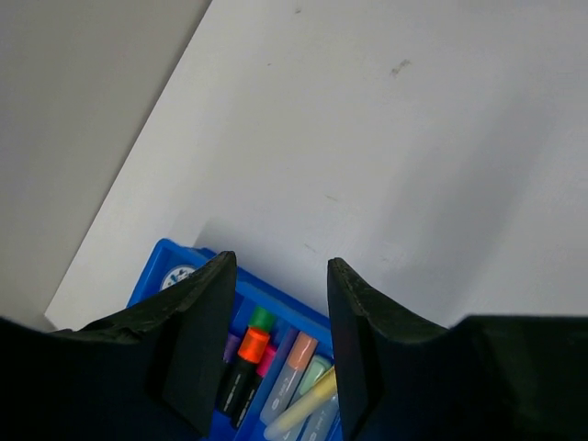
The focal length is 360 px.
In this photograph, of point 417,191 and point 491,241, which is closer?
point 491,241

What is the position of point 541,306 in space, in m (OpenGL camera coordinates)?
(0.240, -0.080, -0.346)

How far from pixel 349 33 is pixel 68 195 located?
17.25 inches

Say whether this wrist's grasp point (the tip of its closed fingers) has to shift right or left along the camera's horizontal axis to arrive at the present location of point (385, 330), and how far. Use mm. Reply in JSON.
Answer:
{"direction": "right", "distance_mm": 25}

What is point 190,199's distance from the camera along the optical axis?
49.9 cm

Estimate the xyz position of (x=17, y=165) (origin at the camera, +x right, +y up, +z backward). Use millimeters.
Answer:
(-329, 69, -425)

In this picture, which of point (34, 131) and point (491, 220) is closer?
point (491, 220)

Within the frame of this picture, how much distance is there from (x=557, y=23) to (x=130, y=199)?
57.3 centimetres

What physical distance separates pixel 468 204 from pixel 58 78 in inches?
19.11

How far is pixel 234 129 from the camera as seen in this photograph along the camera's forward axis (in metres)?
0.492

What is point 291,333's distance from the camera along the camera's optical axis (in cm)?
39.8

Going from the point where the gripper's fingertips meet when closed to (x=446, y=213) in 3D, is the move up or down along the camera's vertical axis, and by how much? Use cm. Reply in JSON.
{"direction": "up", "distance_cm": 2.8}

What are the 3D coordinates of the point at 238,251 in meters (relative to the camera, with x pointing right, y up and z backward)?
(-0.071, -0.035, -0.463)

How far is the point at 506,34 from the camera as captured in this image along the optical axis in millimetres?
393

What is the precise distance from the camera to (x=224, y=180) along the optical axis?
486 mm

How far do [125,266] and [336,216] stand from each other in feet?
1.039

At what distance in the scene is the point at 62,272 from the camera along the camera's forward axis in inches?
21.82

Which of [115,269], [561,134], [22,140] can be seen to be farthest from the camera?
[115,269]

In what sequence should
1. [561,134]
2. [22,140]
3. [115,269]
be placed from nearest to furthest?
1. [561,134]
2. [22,140]
3. [115,269]

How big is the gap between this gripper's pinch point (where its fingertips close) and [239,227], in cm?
32.5

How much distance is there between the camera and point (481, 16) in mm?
405

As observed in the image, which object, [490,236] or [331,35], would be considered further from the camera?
[331,35]

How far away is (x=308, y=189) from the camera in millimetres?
444

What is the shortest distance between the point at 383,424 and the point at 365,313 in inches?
0.98

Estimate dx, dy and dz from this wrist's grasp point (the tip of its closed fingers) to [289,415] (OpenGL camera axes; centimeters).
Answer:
(0.2, -18.3, -22.3)

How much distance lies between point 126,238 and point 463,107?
1.564 feet

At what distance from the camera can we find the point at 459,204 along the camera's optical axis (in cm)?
38.4
